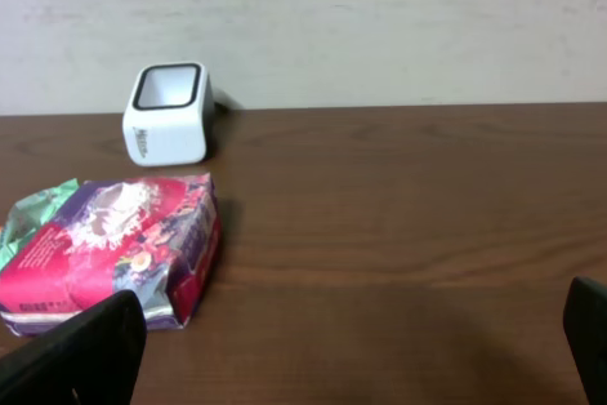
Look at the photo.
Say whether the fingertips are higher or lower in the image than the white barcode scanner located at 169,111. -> Lower.
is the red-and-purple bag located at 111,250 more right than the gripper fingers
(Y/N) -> N.
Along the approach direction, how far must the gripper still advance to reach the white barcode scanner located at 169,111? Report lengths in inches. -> 14.7 inches.
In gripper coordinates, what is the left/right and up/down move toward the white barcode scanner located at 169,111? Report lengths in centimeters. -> Left: 19.7 centimeters / down: 6.0 centimeters.
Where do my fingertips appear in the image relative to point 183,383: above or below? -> Above.
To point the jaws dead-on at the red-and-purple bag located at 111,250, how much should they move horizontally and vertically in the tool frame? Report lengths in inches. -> Left: 6.1 inches / down: 3.6 inches.
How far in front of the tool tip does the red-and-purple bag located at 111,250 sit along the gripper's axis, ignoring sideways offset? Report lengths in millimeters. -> 156 millimeters.
